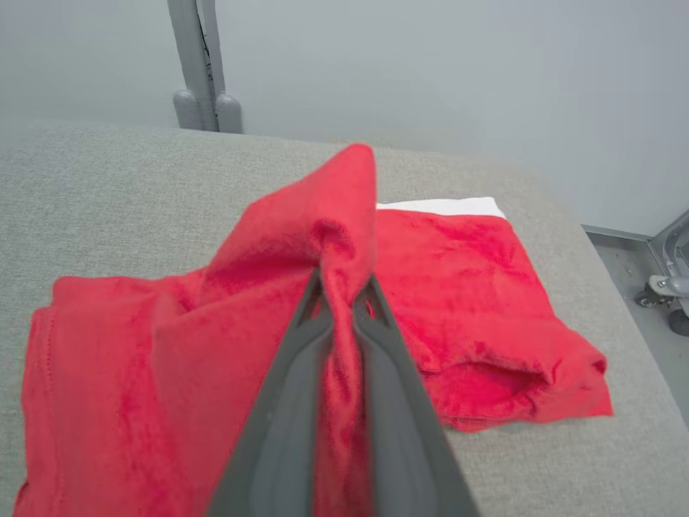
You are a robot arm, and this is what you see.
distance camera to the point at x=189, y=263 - 23.7 centimeters
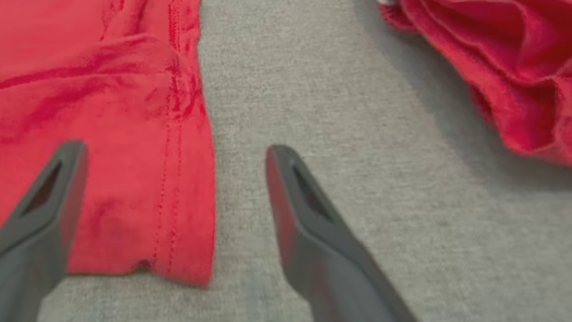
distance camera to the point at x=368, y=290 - 7.6 centimeters
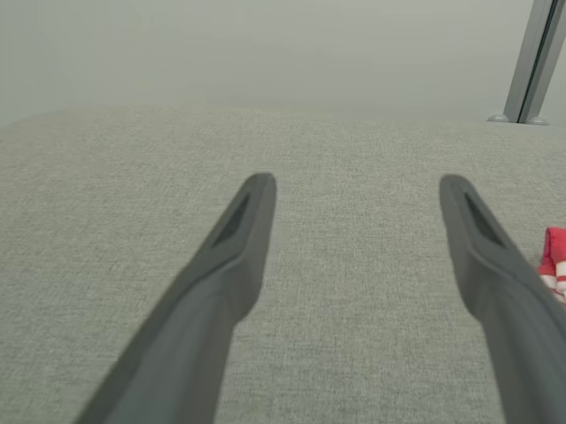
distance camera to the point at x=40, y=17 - 75.7 centimeters
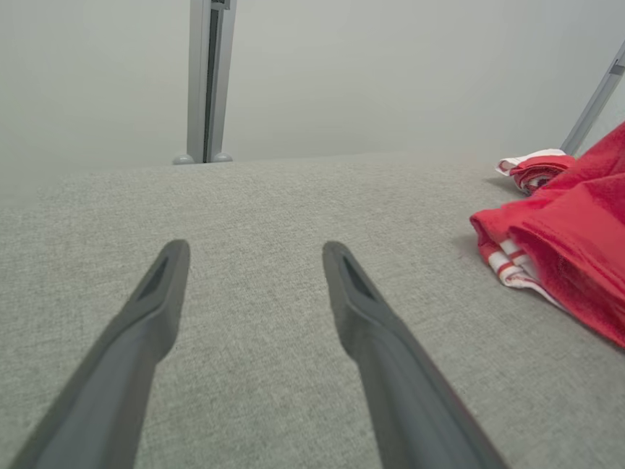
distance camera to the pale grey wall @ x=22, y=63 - 40.6 centimeters
